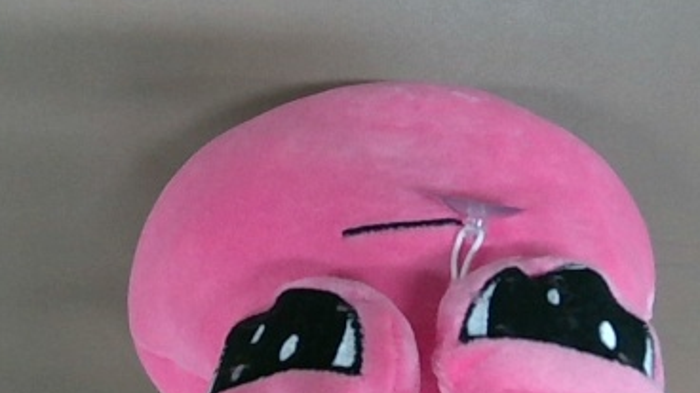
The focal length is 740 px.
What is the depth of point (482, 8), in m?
0.31
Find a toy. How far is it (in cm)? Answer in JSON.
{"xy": [406, 268], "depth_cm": 21.3}
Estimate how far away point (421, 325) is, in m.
0.21
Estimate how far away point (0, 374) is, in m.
0.35
